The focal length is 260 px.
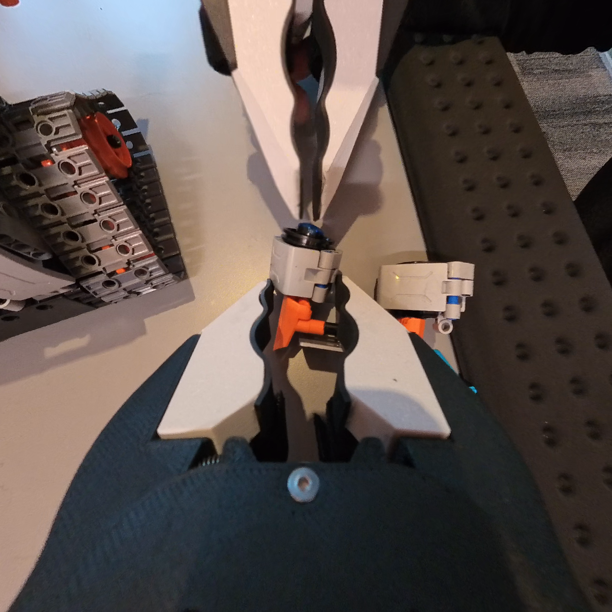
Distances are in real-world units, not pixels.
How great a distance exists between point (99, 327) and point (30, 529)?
4.23 inches

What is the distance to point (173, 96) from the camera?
0.204 m

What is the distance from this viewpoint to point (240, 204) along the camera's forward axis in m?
0.183

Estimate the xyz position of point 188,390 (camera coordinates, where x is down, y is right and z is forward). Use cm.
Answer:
(2.4, -3.3, 7.2)

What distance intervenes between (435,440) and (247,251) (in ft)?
0.494

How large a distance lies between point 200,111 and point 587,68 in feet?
6.904

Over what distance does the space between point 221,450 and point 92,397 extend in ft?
0.442

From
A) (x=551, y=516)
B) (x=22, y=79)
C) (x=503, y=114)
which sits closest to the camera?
(x=551, y=516)

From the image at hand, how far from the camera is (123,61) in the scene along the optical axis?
8.33 inches

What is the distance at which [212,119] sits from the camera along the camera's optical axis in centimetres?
20.0

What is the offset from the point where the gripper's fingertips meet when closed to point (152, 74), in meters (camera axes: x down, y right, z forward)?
(-0.173, -0.125, 0.057)

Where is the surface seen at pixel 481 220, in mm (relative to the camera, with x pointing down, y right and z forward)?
(-54, 111, 162)

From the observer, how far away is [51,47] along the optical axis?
213 millimetres

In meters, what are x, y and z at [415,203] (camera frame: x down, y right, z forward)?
(-0.074, 0.079, 0.186)

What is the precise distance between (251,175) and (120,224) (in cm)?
10.1

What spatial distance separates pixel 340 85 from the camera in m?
0.112

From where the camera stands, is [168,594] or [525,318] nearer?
[168,594]

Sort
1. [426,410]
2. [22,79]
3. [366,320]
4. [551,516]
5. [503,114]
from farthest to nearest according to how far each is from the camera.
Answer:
1. [22,79]
2. [503,114]
3. [551,516]
4. [366,320]
5. [426,410]

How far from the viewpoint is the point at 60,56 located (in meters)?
0.211

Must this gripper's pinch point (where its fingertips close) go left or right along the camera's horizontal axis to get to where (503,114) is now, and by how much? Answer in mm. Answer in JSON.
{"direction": "right", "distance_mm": 140}

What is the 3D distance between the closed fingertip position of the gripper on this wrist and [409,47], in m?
0.202

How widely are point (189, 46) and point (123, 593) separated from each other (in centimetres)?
32.6

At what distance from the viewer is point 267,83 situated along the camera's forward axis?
0.107 metres

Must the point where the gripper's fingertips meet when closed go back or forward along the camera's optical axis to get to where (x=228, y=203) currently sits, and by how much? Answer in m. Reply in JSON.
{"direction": "forward", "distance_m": 0.032}

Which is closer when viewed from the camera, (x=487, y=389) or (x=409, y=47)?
(x=487, y=389)

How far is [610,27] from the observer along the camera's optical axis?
199 mm

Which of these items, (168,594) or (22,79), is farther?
(22,79)
